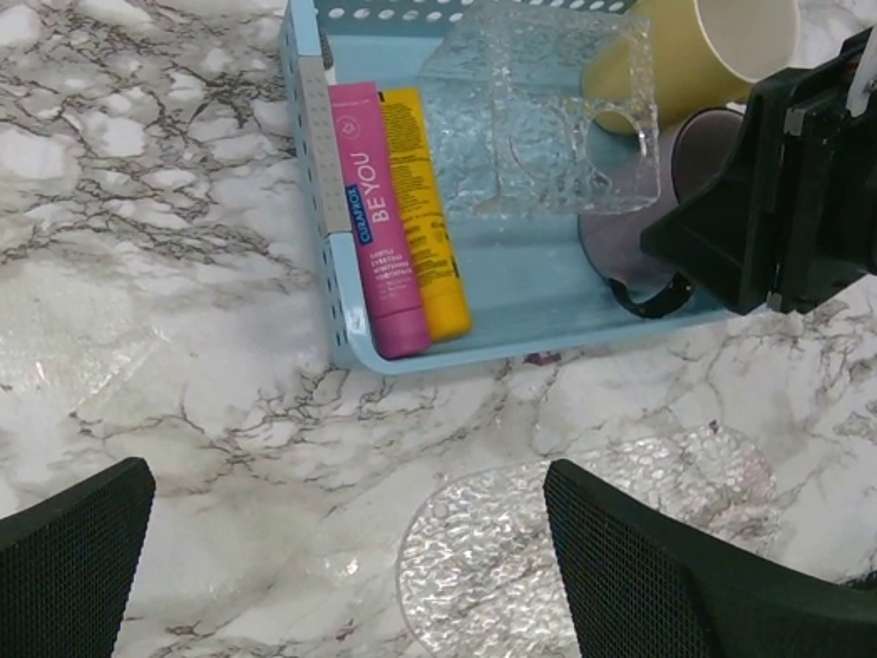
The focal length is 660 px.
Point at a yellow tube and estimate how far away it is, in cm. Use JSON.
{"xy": [402, 114], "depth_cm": 37.9}
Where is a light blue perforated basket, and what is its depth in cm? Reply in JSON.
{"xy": [536, 295], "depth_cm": 41.4}
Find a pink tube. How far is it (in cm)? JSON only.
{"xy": [384, 258], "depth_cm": 34.4}
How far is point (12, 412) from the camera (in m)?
0.32
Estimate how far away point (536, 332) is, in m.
0.41
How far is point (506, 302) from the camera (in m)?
0.41
